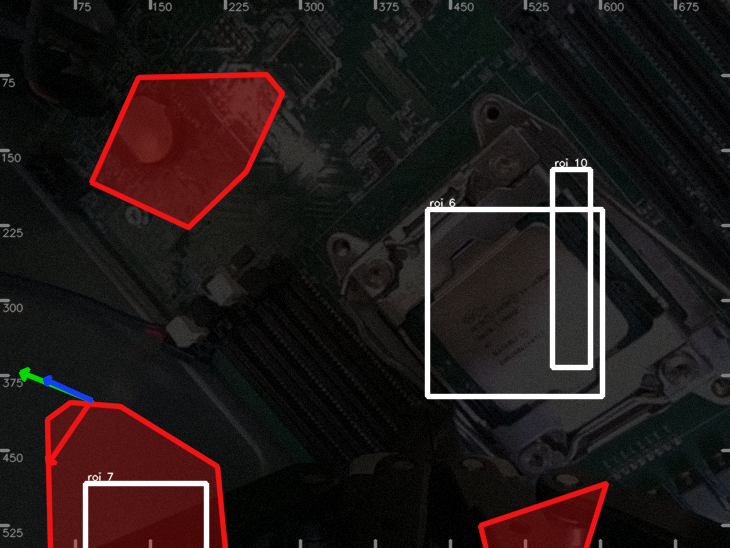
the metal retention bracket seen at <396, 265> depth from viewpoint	6 inches.
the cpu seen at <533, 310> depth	6 inches.
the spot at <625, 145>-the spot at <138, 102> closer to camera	The spot at <625, 145>.
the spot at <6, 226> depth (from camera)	7 inches.
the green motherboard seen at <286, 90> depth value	6 inches.
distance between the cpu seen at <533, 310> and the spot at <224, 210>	4 inches.
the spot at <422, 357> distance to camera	6 inches.
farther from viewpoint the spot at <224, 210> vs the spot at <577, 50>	The spot at <224, 210>.
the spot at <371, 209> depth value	6 inches.
